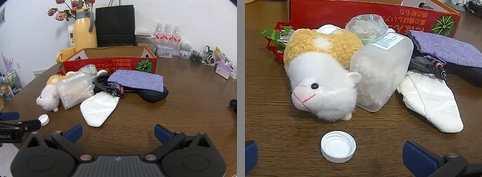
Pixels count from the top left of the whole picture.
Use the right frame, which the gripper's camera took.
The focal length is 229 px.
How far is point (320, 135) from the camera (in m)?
0.209
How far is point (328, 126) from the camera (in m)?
0.219
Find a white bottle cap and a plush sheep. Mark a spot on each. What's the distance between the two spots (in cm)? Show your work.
White bottle cap: pixel (338, 146), depth ≈ 19.1 cm
Plush sheep: pixel (324, 78), depth ≈ 20.4 cm
Gap across the image ≈ 5.9 cm
Depth gap = 20.4 - 19.1 = 1.3 cm
Straight-line distance = sqrt(gap across the image^2 + depth gap^2) = sqrt(5.9^2 + 1.3^2) = 6.0 cm
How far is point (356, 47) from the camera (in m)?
0.262
